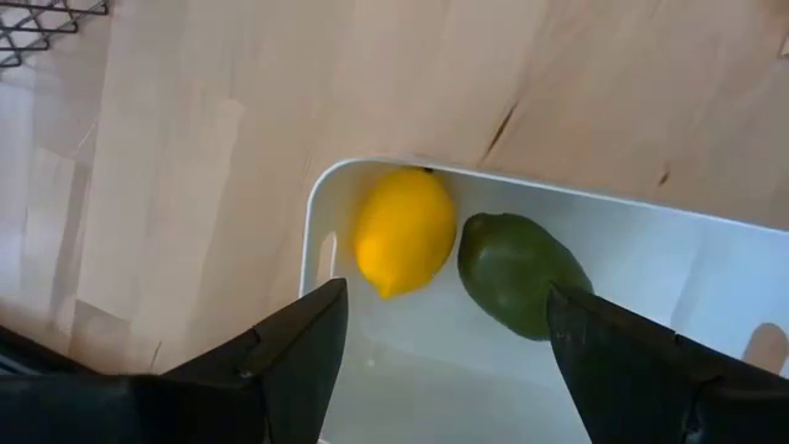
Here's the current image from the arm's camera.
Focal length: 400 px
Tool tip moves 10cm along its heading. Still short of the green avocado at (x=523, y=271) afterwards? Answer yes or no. No
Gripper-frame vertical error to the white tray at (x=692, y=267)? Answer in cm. Down: 3.9cm
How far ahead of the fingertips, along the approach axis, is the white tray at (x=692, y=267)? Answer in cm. 9.9cm
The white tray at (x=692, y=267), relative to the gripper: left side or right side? Right
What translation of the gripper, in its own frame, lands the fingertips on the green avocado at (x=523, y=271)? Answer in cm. Right: 4.6cm, down: 2.5cm and forward: 6.6cm
